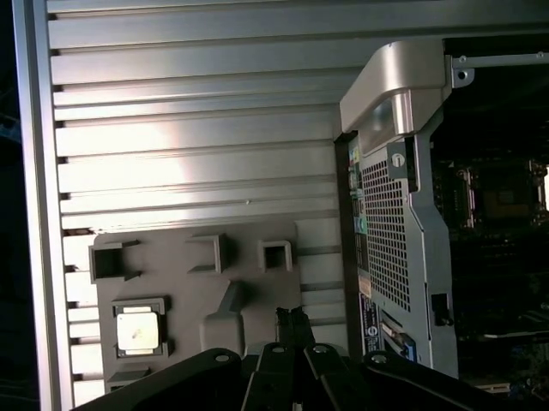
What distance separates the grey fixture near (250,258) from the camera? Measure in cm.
36.9 centimeters

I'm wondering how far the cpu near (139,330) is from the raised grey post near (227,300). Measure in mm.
130 millimeters

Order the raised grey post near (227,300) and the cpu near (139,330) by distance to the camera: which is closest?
the raised grey post

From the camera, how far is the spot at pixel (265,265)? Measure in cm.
33.2 centimeters

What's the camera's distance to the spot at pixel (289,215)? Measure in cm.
37.6 centimeters

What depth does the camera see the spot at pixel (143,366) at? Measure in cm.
36.0 centimeters

